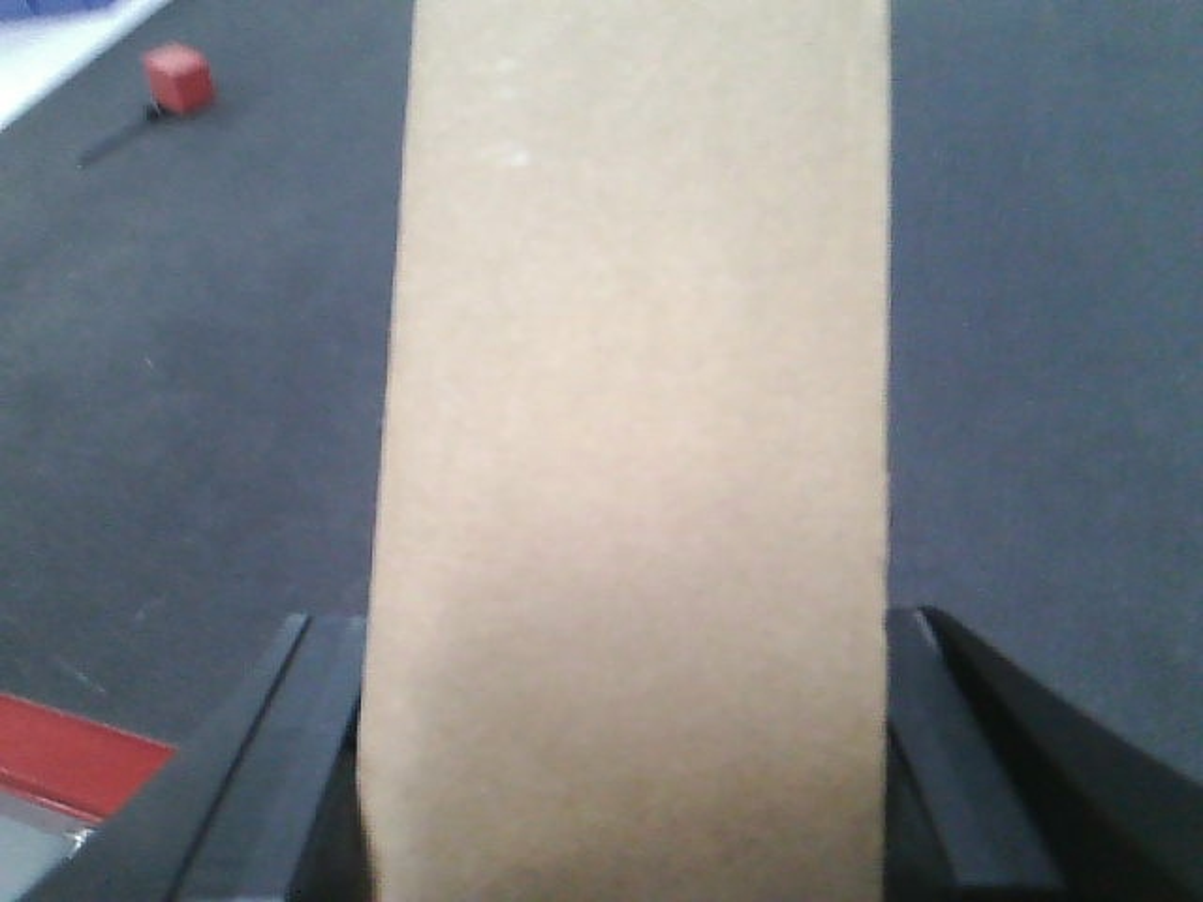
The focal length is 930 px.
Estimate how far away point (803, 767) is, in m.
0.078
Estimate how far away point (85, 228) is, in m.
0.664
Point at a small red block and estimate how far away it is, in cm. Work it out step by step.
Pixel: (177, 70)
Endpoints: (151, 86), (209, 69)
Apparent size = √((209 − 151)² + (86 − 69)²) = 60 px
True size ≈ 4.7 cm
Distance = focal length × true size ÷ apparent size = 930 × 4.7 ÷ 60 = 72.8 cm
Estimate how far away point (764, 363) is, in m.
0.081
